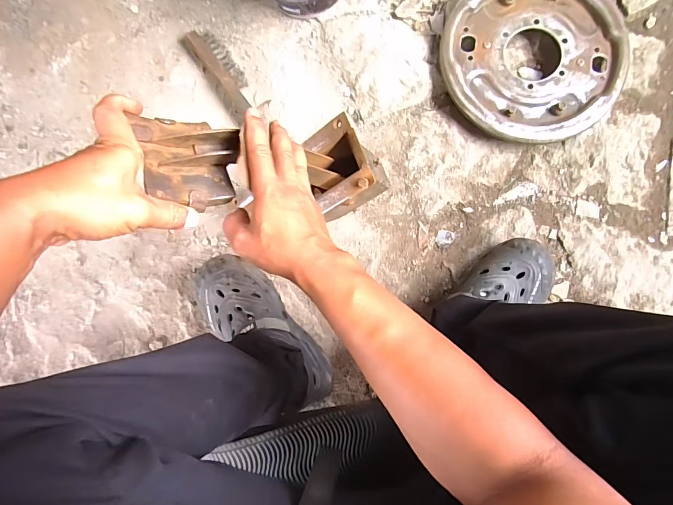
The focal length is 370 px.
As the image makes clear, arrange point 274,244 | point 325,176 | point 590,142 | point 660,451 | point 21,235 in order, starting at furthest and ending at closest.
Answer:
point 590,142, point 325,176, point 274,244, point 21,235, point 660,451

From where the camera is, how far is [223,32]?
2.240 feet

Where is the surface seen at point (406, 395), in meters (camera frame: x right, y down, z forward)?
(0.052, 0.104, 0.269)

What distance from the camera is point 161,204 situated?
0.316 m

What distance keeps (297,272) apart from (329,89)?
0.452 meters

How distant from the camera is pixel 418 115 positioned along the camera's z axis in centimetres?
63.9

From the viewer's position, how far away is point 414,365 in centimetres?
27.1

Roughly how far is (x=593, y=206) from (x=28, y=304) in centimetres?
97.1

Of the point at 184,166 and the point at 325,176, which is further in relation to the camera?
the point at 325,176

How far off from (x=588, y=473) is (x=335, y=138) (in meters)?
0.415

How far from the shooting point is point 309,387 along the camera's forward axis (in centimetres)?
54.4

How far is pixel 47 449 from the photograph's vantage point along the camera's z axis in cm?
25.6

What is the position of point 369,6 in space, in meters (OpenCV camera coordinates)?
(0.061, -0.430, 0.645)

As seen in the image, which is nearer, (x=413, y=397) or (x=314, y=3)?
(x=413, y=397)

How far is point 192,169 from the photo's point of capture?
0.358m

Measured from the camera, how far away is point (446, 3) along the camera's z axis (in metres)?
0.648

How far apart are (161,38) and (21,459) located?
675mm

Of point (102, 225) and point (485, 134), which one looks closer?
point (102, 225)

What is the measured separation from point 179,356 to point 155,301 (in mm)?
294

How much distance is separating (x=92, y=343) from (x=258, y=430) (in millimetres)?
365

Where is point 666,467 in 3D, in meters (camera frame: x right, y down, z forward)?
(0.186, 0.121, 0.195)

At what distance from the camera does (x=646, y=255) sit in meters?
0.563

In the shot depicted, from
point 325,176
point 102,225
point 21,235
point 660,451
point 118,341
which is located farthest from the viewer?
point 118,341
